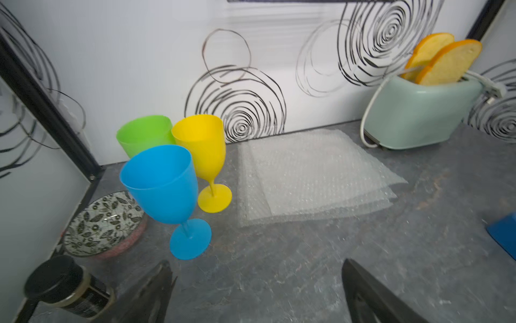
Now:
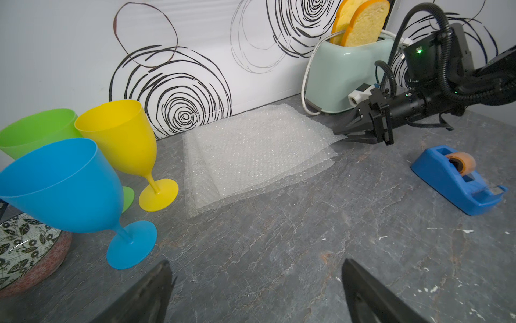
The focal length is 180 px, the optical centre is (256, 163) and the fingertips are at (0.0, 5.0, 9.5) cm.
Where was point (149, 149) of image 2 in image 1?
[220, 159]
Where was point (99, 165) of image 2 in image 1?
[190, 174]
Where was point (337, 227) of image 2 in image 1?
[389, 275]
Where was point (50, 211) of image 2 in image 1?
[152, 205]
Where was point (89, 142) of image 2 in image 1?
[185, 152]
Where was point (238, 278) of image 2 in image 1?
[282, 299]
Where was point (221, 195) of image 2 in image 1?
[271, 212]
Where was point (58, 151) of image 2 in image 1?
[160, 154]
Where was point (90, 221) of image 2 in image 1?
[173, 215]
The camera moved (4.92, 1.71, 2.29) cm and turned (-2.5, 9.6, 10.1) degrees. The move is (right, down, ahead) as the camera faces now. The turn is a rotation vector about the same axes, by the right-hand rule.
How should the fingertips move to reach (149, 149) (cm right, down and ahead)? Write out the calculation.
Same point in image 1: (220, 159)
Lens distortion: small
With the camera's turn undone = (220, 159) rotated by (2.5, -9.6, -10.1) degrees = (186, 160)
Parallax in x = 186 - 149 = 37 px
Pixels from centre = 186 - 256 = -70 px
Depth = (focal length · move right - pixels from centre · move ahead) / parallax = (180 · 4.92 - (-70) · 2.29) / 37 = (885.6 - (-160.3)) / 37 = 1045.9 / 37 = 28.3 cm
Right of the camera = (x - centre x) · depth / focal length = (149 - 256) · 28.3 / 180 = -16.8 cm
Down from the camera = (y - centre y) · depth / focal length = (149 - 163) · 28.3 / 180 = -2.2 cm
From the fingertips = (right, down, depth) - fingertips = (-16.8, -2.2, 28.3) - (0.0, 5.0, 9.5) = (-16.8, -7.2, 18.8) cm
Would the fingertips close on that exact spot? no
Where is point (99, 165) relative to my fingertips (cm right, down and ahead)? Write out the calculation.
Same point in image 1: (190, 174)
Lens distortion: small
With the camera's turn undone = (190, 174) rotated by (2.5, -9.6, -10.1) degrees = (156, 182)
Parallax in x = 156 - 99 = 57 px
Pixels from centre = 156 - 256 = -100 px
Depth = (focal length · move right - pixels from centre · move ahead) / parallax = (180 · 4.92 - (-100) · 2.29) / 57 = (885.6 - (-229)) / 57 = 1114.6 / 57 = 19.6 cm
Right of the camera = (x - centre x) · depth / focal length = (99 - 256) · 19.6 / 180 = -17.1 cm
Down from the camera = (y - centre y) · depth / focal length = (165 - 163) · 19.6 / 180 = 0.2 cm
From the fingertips = (right, down, depth) - fingertips = (-17.1, 0.2, 19.6) - (0.0, 5.0, 9.5) = (-17.1, -4.8, 10.1) cm
Would the fingertips close on that exact spot? no
